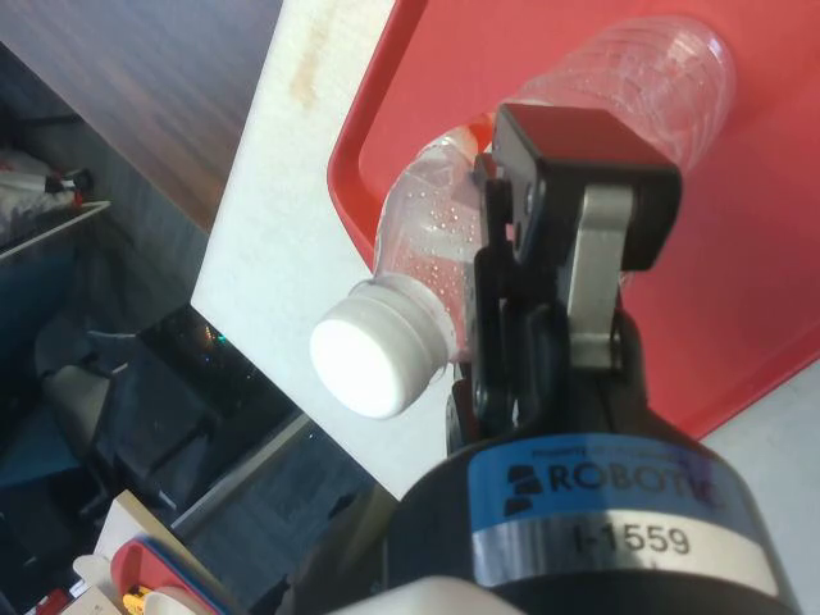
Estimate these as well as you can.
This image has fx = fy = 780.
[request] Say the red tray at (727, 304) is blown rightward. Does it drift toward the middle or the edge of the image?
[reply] the edge
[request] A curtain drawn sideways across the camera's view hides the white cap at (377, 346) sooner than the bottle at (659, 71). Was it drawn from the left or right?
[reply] left
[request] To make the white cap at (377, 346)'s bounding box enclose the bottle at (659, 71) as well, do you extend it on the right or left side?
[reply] right
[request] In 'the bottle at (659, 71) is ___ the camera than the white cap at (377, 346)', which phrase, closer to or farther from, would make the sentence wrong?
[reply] closer to
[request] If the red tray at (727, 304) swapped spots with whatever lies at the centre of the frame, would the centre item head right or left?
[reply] right
